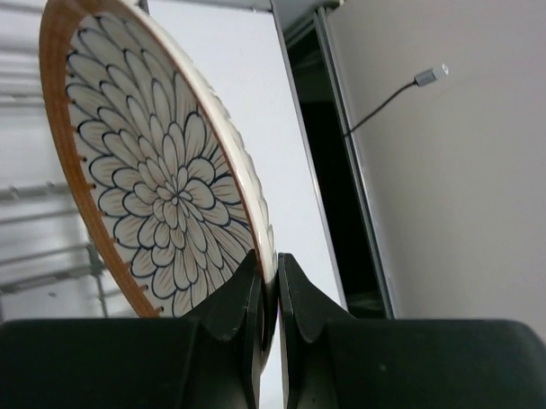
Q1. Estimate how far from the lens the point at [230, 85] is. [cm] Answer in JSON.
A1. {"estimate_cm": 54.0}

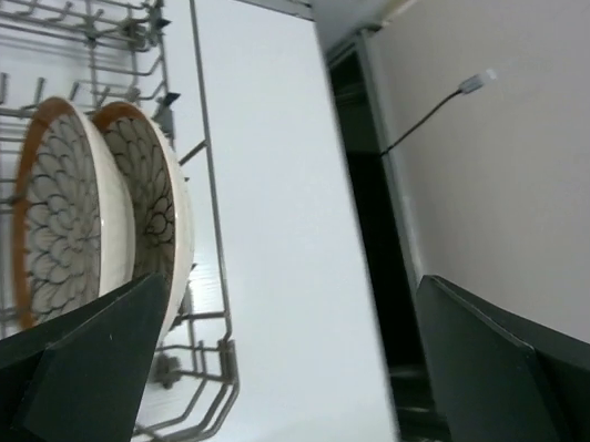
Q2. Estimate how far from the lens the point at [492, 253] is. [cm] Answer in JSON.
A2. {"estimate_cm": 72.1}

